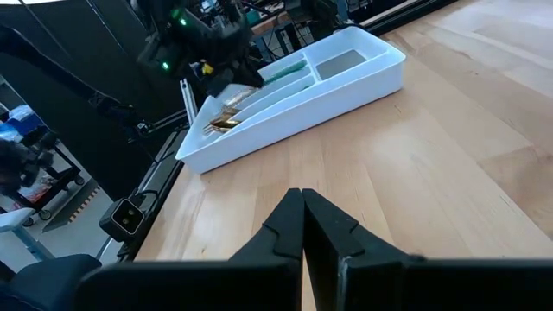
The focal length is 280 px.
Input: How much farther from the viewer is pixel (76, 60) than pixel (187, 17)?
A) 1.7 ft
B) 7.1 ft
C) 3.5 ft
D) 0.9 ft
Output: B
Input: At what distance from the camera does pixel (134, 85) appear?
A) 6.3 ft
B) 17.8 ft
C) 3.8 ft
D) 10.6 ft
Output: D
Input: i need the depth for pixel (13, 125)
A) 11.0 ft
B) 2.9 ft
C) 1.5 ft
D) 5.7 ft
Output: A
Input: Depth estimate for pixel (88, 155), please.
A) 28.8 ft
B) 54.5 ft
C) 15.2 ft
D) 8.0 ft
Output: D
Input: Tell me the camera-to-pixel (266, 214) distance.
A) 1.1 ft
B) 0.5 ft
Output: A
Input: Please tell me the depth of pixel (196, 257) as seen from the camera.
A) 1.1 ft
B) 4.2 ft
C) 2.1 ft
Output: A
